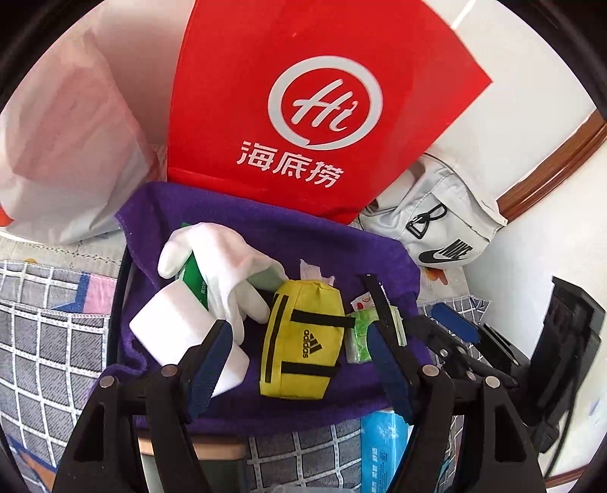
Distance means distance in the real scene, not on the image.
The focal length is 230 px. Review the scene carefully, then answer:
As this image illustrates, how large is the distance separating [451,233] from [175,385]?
37.0 cm

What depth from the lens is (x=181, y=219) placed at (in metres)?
0.206

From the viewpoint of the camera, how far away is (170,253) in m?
0.177

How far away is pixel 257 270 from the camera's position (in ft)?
0.556

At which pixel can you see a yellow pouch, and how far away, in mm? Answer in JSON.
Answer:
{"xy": [304, 341], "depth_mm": 199}

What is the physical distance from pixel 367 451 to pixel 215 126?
13.55 inches

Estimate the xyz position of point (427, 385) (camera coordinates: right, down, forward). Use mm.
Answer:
(45, 43, 66)

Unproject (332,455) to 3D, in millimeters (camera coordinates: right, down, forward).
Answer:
(34, 200, 181)

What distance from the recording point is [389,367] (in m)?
0.084

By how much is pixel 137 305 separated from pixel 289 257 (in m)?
0.161

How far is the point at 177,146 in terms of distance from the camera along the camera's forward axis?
0.162m

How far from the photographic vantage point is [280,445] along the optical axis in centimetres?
16.8

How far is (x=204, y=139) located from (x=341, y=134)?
4.41 inches

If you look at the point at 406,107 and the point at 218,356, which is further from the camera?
the point at 406,107

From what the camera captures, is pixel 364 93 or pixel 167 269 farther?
pixel 167 269

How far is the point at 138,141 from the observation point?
14.9 cm

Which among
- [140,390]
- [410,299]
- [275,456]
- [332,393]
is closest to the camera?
[140,390]

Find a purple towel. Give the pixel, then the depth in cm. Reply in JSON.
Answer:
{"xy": [278, 229], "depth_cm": 24.9}

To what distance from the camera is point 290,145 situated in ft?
0.573
